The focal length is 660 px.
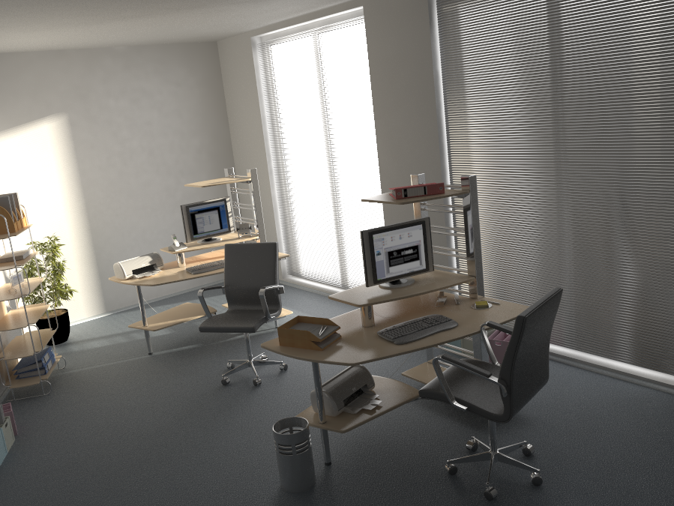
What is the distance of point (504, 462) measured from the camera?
3.76 metres

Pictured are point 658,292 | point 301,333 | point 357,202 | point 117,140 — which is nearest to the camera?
point 301,333

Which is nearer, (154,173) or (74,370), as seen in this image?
(74,370)

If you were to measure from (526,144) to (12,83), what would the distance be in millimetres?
5195

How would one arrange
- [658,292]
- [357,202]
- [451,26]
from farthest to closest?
[357,202] > [451,26] > [658,292]

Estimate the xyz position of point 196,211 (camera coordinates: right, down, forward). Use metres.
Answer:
(-1.38, -0.41, 6.48)

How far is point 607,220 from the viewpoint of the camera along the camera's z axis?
463 centimetres

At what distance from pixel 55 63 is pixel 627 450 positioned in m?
6.47

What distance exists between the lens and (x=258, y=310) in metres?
5.56

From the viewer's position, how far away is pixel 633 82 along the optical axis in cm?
426

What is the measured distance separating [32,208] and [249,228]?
7.99 feet

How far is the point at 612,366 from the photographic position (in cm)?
483

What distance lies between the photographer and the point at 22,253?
566 centimetres

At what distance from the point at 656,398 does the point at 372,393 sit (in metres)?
1.88

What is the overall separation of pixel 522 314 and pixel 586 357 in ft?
6.90

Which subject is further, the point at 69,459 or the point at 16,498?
the point at 69,459

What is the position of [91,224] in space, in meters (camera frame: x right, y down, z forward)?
(-2.78, -0.32, 7.46)

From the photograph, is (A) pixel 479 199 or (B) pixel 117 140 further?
(B) pixel 117 140

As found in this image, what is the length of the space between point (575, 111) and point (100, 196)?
5205 millimetres

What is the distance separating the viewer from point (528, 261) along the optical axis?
524 centimetres

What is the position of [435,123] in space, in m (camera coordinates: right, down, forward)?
(0.83, -1.09, 5.58)

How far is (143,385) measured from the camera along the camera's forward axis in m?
5.55

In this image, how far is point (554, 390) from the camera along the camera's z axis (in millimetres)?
4678
